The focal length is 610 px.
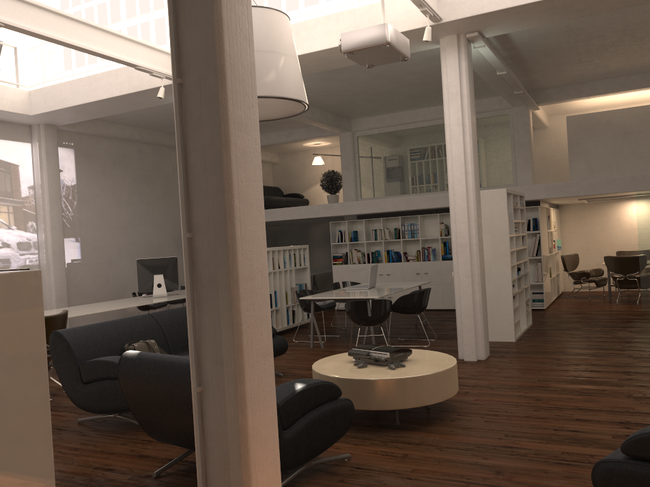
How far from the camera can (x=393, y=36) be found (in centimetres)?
645

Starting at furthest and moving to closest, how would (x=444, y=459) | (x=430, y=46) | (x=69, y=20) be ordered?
(x=430, y=46) > (x=69, y=20) > (x=444, y=459)

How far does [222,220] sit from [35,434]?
1570 millimetres

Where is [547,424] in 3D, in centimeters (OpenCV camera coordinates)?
(223, 182, 609)

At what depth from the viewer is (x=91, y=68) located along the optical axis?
43.6 feet

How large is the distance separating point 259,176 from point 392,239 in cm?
1248

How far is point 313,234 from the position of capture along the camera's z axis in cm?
2220

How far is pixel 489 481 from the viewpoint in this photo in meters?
4.79

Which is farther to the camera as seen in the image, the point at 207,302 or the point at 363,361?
the point at 363,361

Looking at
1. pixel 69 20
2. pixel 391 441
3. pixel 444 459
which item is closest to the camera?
pixel 444 459

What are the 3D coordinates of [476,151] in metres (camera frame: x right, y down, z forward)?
(2.38, -1.45, 9.53)

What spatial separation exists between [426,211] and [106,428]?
11.1m

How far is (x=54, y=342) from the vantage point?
7.02 meters

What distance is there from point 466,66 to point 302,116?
5.99 meters

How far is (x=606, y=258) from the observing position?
14901 mm

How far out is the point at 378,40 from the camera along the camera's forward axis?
6371 millimetres

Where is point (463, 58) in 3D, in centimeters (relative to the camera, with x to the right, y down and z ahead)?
(212, -282, 927)

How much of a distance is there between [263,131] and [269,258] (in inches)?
249

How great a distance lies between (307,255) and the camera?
14179mm

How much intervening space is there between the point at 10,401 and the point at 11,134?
1179cm

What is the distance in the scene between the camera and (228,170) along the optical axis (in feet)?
11.9

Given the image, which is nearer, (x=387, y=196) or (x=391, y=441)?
(x=391, y=441)

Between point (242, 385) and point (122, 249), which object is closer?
point (242, 385)
